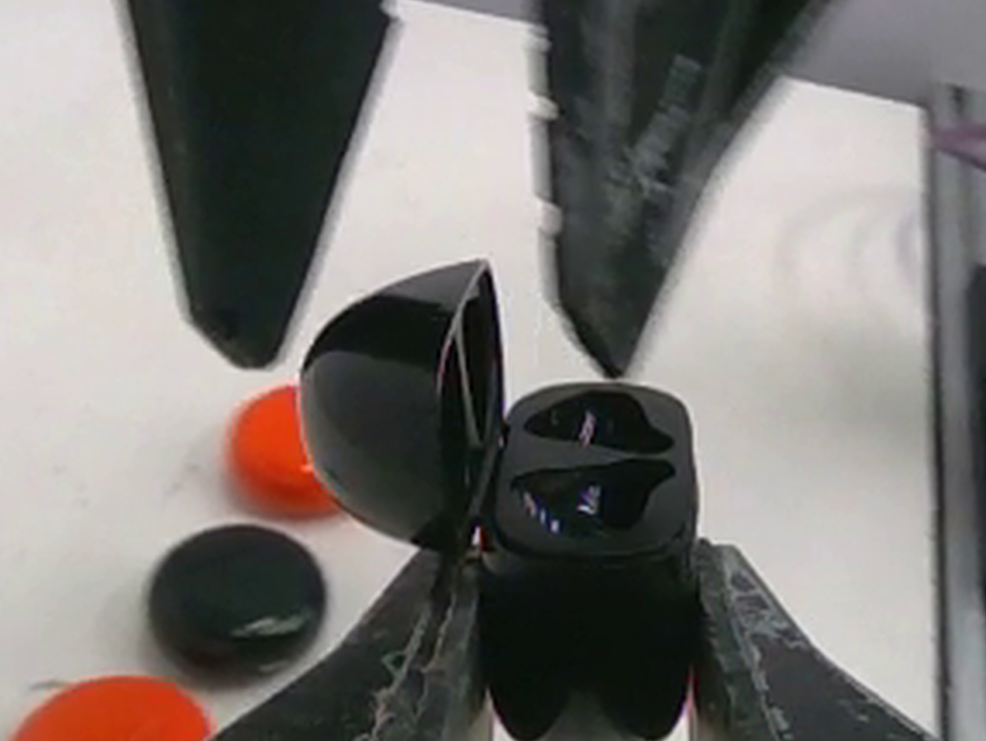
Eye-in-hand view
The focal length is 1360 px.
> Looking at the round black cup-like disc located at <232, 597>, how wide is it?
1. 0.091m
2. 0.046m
2
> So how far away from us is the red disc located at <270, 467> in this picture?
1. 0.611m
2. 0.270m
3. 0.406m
3
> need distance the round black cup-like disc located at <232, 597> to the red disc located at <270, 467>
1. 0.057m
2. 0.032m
1
